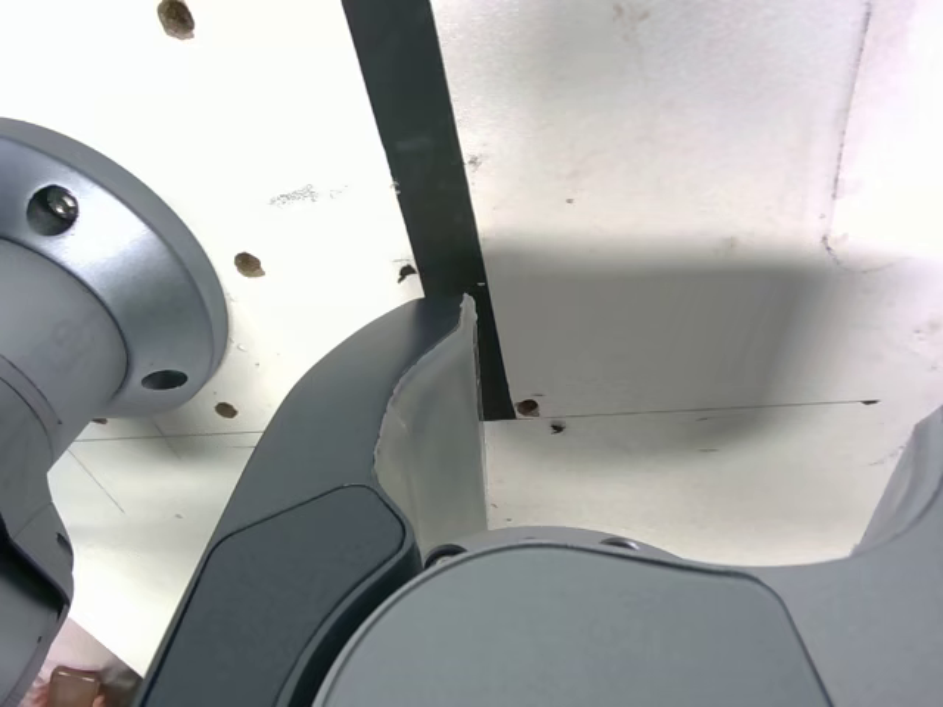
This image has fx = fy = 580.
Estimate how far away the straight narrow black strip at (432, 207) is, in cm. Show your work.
True size ~ 1.9 cm
Edge pixels: (403, 216), (470, 197)
Size in pixels = sqrt((470 - 403)**2 + (216 - 197)**2) = 70 px
Depth = focal length * true size / size in pixels = 580 * 1.9 / 70 = 15.7 cm
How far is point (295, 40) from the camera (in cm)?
13.4
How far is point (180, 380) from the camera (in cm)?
19.0
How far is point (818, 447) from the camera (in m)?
0.200
